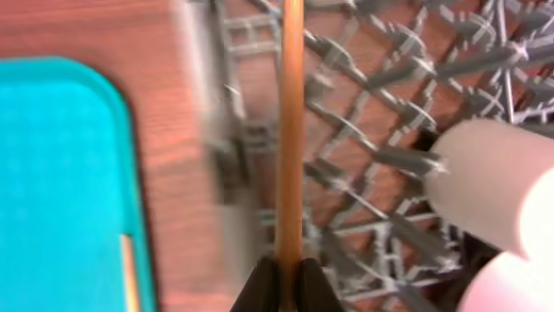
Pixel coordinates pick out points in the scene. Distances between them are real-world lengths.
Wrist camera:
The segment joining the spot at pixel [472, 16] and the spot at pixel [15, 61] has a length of 0.330 meters.
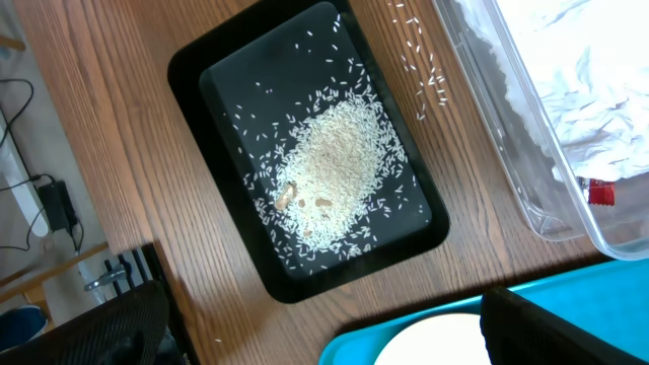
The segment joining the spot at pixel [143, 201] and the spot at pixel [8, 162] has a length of 1.529 meters.
